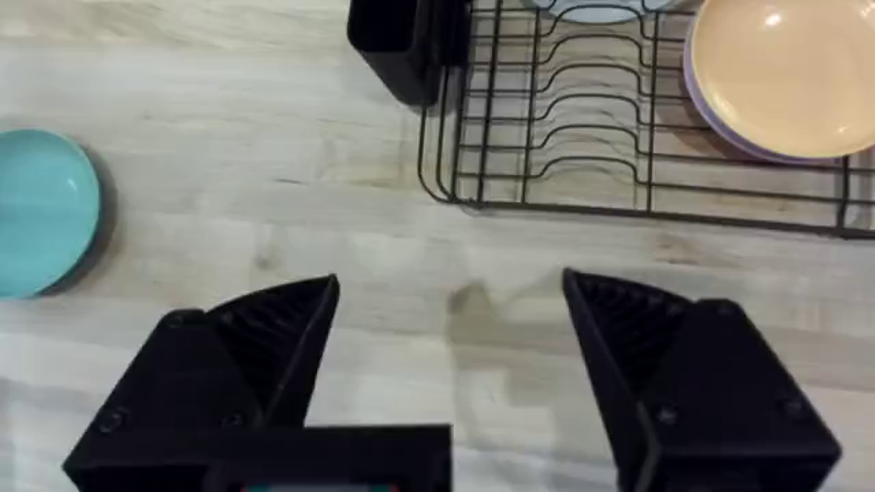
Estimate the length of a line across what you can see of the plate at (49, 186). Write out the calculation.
True span ≈ 15.8 cm
Opposite edges: (49, 133), (49, 286)
Apparent span = 286 - 133 = 153 px
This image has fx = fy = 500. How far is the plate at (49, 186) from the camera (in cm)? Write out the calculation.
Distance from the camera = focal length · true span / apparent span = 500 · 15.8 / 153 = 51.6 cm
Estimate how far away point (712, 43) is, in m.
0.42
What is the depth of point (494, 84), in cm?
48.9
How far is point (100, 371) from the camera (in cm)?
49.8
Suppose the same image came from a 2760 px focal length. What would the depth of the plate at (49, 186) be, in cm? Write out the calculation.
Distance from the camera = focal length · true span / apparent span = 2760 · 15.8 / 153 = 285.0 cm
